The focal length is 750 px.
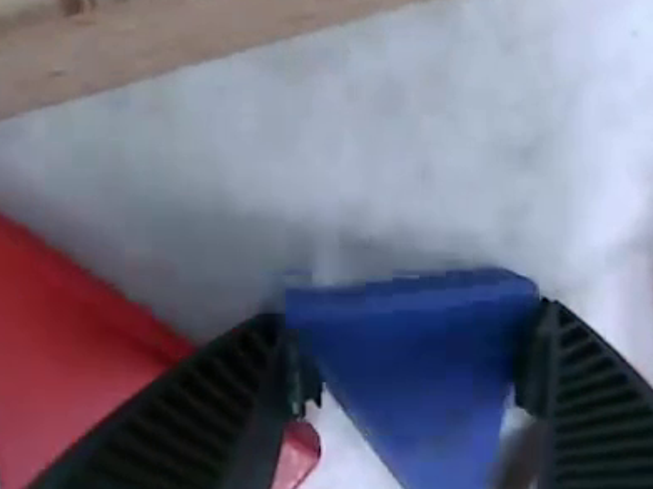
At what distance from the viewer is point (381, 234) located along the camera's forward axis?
0.375ft

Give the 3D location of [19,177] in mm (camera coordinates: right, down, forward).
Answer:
(-44, -10, 109)

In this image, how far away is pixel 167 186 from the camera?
11.0cm

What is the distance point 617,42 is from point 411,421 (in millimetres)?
65

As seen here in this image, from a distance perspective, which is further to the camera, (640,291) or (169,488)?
(640,291)

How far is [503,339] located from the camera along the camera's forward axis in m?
0.114

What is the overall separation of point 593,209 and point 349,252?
0.038 metres

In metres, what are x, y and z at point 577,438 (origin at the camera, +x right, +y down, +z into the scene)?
(0.030, 0.023, 0.090)

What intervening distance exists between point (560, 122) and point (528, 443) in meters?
0.055

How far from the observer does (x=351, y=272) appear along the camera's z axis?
0.382 ft

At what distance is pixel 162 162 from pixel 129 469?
4.2 centimetres

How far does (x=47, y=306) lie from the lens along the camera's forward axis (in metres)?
0.110

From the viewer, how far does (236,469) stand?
0.094 meters

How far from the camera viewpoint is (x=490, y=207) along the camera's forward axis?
0.114 m

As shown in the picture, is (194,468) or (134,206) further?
(134,206)

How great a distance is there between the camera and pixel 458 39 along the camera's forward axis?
105mm

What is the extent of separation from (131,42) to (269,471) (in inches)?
2.48

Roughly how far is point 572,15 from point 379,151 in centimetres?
3.4

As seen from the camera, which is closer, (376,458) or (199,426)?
(199,426)

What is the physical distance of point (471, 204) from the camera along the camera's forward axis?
4.48 inches

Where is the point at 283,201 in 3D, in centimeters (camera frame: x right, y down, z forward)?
(-0.6, -0.6, 11.2)
